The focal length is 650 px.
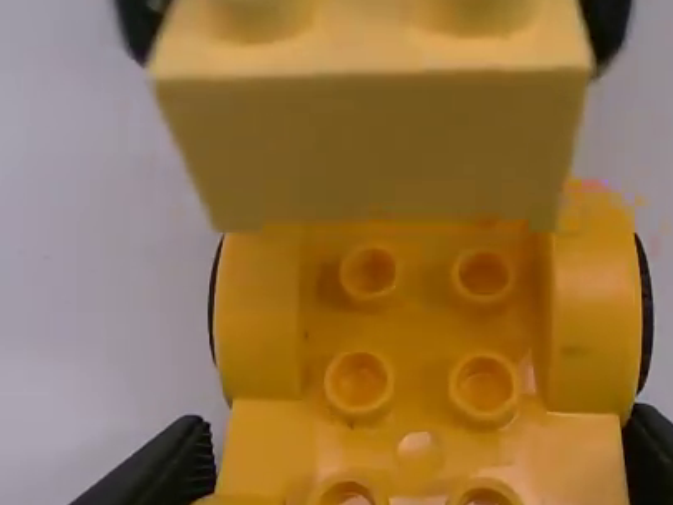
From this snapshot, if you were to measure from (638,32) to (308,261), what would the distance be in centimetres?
11.0

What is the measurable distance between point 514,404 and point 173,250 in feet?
0.26

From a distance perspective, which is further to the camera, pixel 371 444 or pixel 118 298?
pixel 118 298

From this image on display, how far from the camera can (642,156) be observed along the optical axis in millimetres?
129

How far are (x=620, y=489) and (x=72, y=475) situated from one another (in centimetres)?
8.6

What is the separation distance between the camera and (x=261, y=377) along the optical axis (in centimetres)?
8.7

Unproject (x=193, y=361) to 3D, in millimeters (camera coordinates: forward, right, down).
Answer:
(121, -25, 19)

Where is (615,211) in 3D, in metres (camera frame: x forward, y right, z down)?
(0.085, 0.038, -0.005)

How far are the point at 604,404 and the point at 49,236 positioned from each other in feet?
0.37

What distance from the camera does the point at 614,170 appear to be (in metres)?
0.13

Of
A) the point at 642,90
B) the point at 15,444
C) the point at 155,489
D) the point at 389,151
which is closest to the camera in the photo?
the point at 389,151

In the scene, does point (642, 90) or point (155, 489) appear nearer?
point (155, 489)

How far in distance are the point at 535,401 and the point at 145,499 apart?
0.05 meters

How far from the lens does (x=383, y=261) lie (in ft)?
0.30

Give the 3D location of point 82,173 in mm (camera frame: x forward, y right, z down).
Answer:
(148, -55, -17)

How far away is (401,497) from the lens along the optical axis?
0.08 m

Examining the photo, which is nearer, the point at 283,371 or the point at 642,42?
the point at 283,371

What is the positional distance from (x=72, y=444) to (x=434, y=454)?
0.07 metres

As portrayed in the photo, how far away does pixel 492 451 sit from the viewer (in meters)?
0.08

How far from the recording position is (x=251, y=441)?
8.6 centimetres

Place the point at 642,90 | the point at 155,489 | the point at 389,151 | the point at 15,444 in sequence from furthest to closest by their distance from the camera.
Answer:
1. the point at 642,90
2. the point at 15,444
3. the point at 155,489
4. the point at 389,151

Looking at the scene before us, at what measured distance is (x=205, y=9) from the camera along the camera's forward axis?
0.05 metres

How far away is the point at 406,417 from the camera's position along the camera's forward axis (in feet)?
0.28
